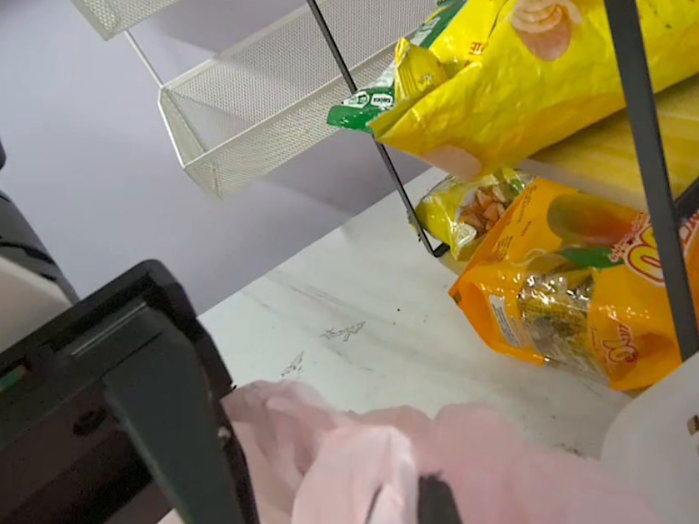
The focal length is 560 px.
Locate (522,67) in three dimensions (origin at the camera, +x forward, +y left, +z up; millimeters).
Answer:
(225, -74, 78)

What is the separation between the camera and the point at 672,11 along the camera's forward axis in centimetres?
22.8

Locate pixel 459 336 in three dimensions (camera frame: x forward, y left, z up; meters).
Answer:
(0.470, -0.094, -0.056)

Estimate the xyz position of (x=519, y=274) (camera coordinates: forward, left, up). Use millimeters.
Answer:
(376, -117, -7)

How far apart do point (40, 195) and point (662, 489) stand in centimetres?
64.8

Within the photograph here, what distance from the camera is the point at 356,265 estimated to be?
0.621m

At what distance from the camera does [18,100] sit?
60.2cm

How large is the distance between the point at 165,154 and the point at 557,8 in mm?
523

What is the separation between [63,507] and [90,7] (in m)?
0.402

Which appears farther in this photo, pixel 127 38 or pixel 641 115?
pixel 127 38

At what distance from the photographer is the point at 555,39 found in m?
0.225

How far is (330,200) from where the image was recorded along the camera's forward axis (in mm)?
726

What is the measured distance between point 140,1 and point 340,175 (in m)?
0.313

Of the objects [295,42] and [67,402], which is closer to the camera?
[67,402]

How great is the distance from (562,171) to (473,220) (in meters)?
0.208

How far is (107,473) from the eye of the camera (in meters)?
0.171

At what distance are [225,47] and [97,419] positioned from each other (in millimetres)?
535

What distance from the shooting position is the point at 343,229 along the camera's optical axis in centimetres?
68.9

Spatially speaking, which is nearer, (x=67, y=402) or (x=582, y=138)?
(x=67, y=402)

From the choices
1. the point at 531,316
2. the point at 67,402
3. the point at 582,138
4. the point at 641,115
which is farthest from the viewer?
the point at 531,316

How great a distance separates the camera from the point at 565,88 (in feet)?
0.760

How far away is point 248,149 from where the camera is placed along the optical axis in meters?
0.522

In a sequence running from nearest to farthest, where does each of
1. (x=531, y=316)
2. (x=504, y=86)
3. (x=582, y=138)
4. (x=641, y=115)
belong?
(x=641, y=115) < (x=504, y=86) < (x=582, y=138) < (x=531, y=316)
